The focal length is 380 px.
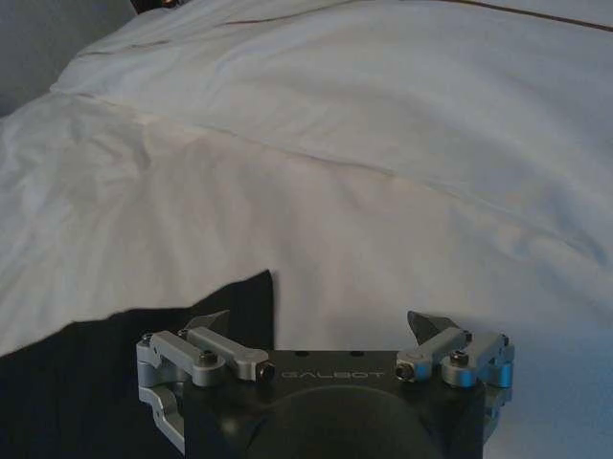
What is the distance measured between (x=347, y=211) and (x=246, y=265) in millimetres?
93

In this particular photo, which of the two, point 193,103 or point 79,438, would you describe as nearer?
point 79,438

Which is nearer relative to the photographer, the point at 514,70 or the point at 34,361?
the point at 514,70

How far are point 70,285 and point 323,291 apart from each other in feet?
0.863

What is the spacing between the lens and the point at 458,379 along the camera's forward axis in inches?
4.68

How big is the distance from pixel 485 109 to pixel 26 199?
640 mm

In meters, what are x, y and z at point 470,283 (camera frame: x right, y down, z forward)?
(0.101, 0.031, 0.223)

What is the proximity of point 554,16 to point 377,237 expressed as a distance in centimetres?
21.0

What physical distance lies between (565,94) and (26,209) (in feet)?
2.170

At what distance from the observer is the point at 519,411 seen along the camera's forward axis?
17.6cm

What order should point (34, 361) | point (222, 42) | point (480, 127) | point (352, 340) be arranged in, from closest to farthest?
point (352, 340) → point (480, 127) → point (34, 361) → point (222, 42)

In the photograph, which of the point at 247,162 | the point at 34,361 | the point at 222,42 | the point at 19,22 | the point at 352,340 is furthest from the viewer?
the point at 19,22

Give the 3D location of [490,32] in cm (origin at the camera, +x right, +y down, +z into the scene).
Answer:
(14.4, -15.3, 28.3)

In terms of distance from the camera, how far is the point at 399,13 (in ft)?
1.090

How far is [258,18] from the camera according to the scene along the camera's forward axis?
49.8cm

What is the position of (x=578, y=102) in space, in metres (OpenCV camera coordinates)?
(0.176, -0.083, 0.237)

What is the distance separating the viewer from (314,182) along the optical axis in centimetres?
34.9

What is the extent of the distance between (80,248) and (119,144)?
0.287 m

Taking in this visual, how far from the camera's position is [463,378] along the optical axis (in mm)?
118

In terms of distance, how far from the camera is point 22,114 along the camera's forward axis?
3.554ft

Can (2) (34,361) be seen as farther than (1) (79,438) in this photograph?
Yes

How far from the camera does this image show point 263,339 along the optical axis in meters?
0.252

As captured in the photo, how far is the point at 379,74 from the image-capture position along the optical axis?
0.321 meters
